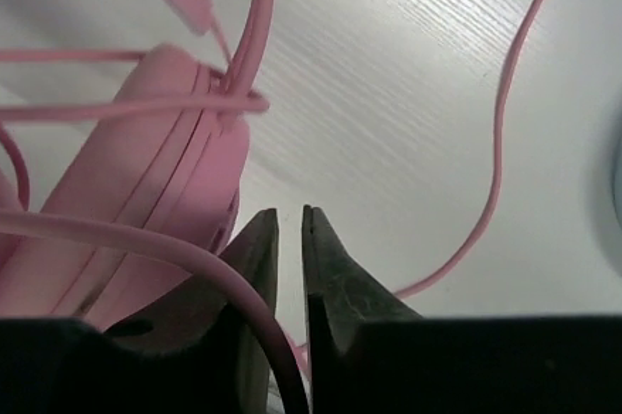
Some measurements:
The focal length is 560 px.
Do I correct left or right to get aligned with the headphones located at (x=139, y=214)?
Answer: left
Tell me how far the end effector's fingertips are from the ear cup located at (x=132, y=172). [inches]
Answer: 1.8in
